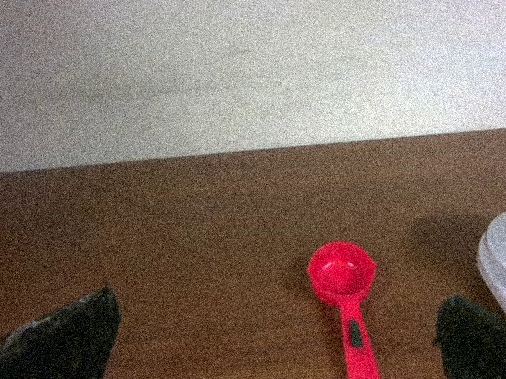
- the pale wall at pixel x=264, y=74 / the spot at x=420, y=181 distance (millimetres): 298
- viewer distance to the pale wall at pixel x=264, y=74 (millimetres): 562
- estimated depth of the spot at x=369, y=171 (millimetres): 502
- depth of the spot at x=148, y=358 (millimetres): 283
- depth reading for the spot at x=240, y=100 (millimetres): 586
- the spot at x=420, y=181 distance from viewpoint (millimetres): 463
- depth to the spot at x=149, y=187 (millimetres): 550
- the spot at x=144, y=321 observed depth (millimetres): 316
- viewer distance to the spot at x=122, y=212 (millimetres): 492
